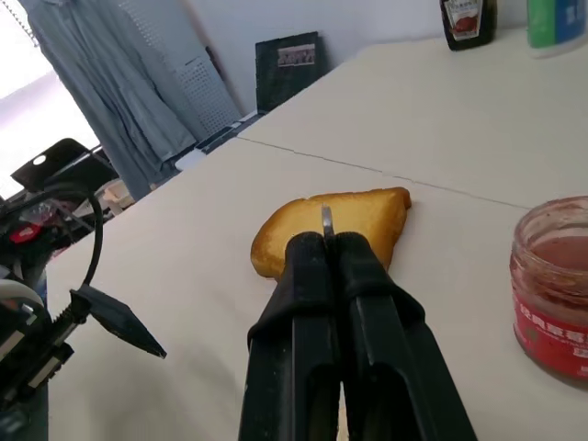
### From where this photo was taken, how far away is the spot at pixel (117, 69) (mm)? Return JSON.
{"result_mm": 1211}

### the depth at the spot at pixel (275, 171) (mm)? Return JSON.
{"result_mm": 498}

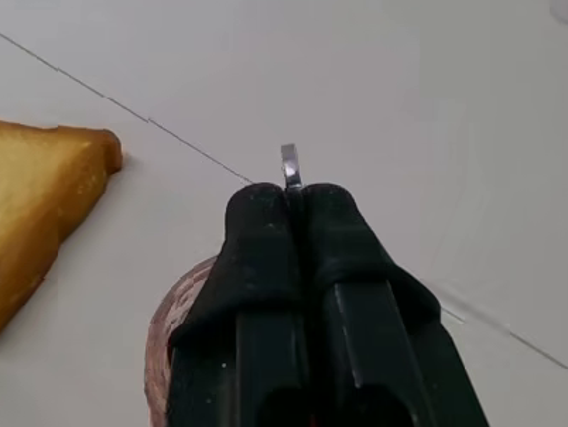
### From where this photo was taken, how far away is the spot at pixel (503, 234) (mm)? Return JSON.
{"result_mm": 239}

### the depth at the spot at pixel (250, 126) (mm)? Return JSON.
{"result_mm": 294}

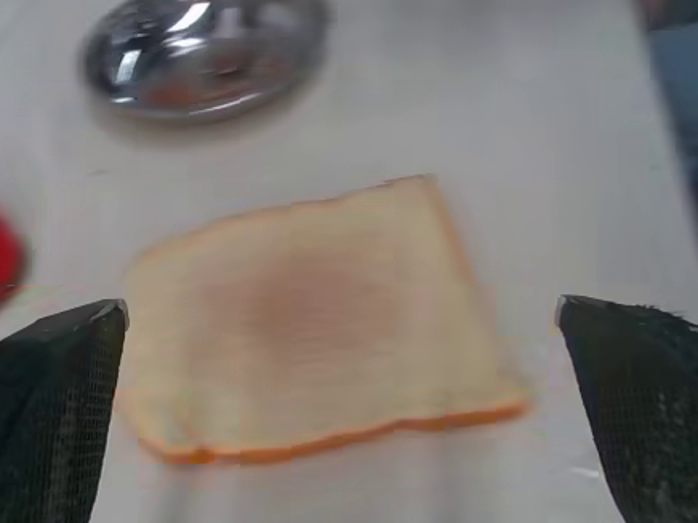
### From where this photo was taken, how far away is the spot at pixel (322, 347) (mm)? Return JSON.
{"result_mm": 218}

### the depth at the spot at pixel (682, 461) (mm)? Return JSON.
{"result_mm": 75}

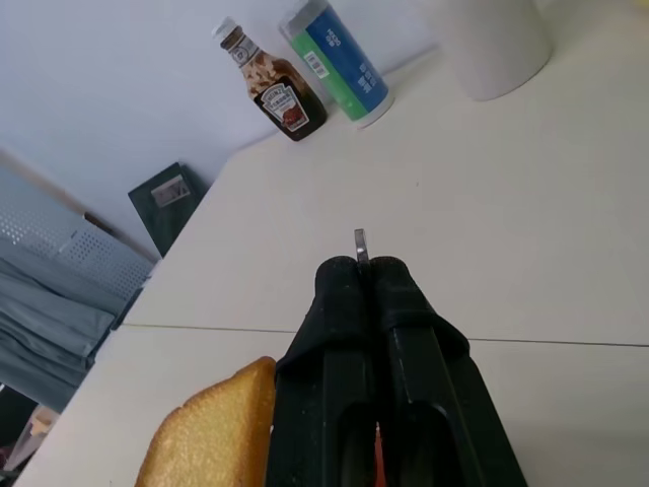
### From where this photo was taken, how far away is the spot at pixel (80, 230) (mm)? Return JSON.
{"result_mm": 1365}

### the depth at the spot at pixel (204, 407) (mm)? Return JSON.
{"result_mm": 312}

